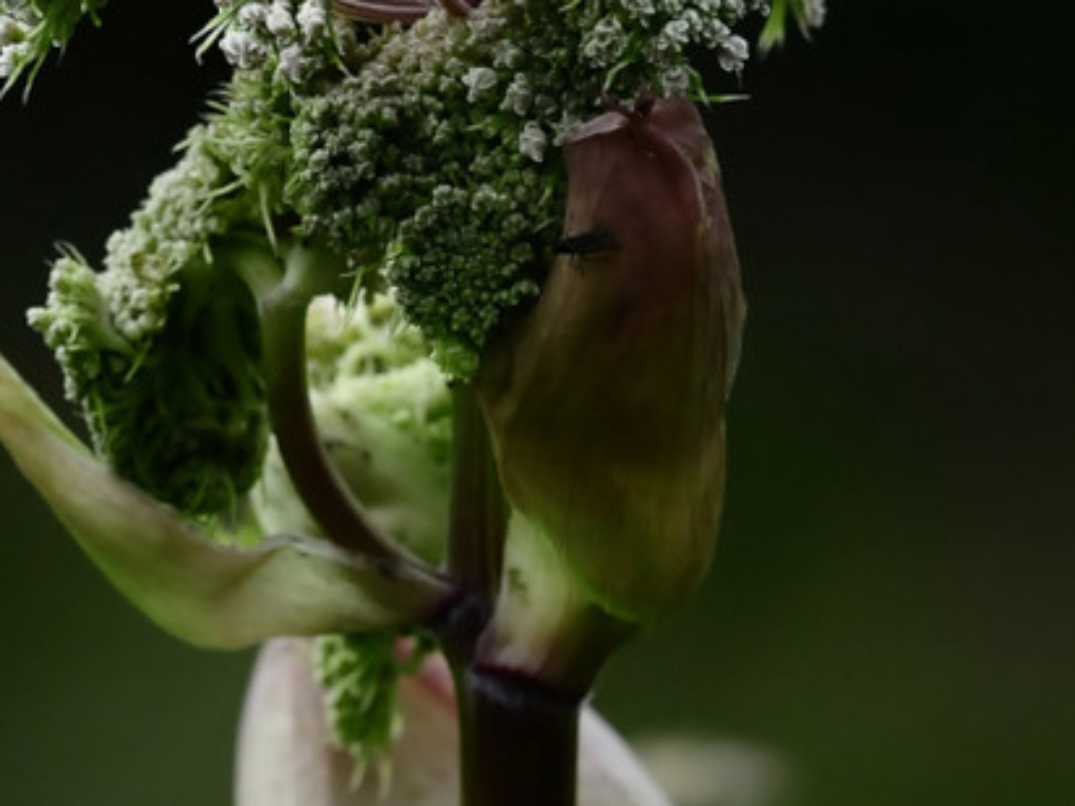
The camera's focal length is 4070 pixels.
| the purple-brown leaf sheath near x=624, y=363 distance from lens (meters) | 0.46 |
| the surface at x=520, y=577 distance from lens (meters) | 0.49 |
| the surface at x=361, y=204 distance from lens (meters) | 0.45 |
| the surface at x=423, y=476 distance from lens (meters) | 0.52 |
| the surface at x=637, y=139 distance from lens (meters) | 0.46 |
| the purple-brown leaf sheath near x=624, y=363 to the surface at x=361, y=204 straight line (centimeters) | 3 |
